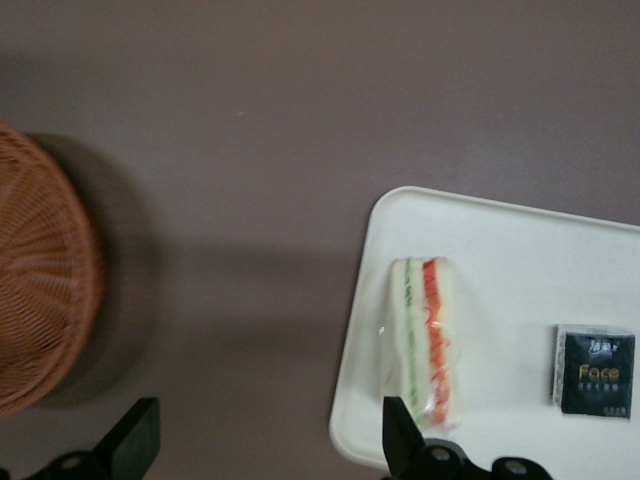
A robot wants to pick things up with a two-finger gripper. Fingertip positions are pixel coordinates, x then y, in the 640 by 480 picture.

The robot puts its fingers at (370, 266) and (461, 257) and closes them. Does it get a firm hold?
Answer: No

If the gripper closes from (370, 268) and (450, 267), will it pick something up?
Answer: No

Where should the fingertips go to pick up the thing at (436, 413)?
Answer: [[377, 373], [470, 382]]

